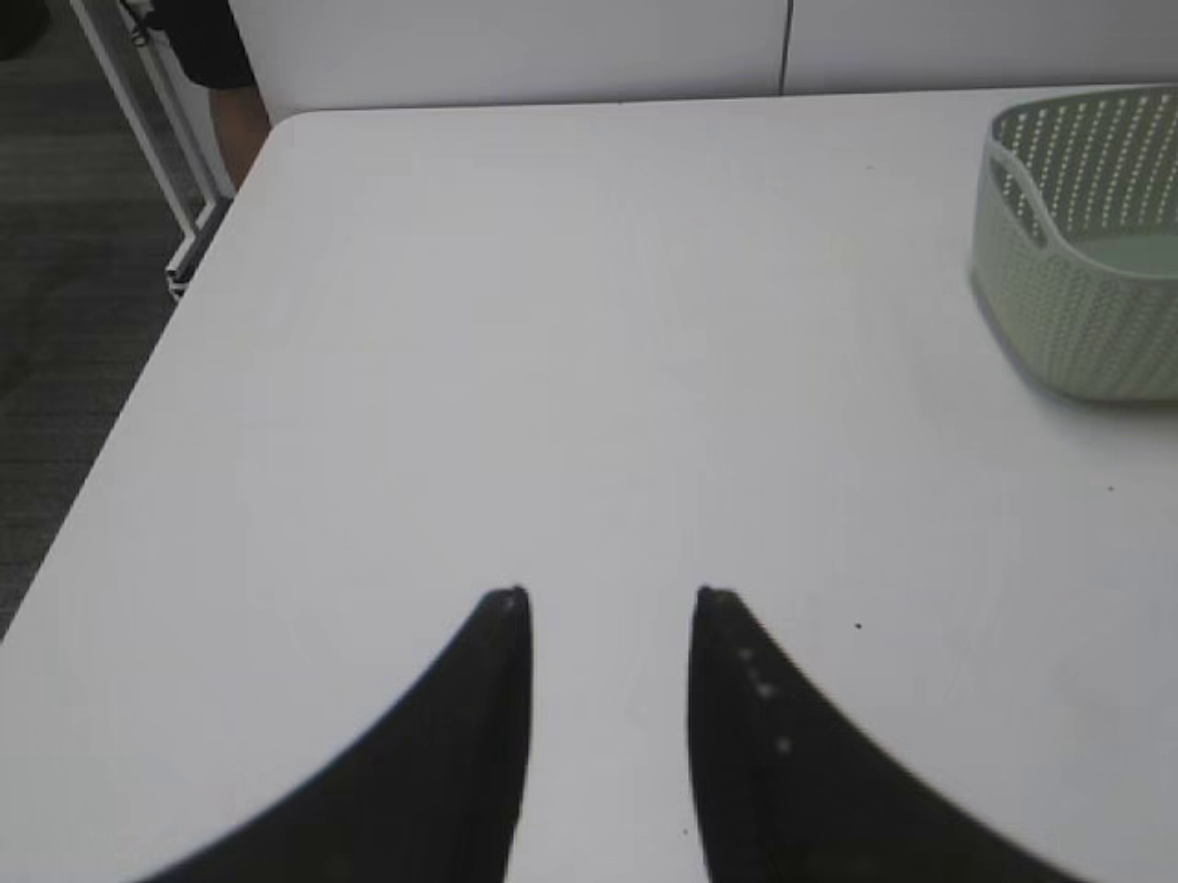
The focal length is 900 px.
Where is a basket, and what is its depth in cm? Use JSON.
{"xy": [1086, 332], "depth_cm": 40.1}
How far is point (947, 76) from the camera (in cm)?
65.5
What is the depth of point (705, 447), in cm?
44.0
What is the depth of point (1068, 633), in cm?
36.4
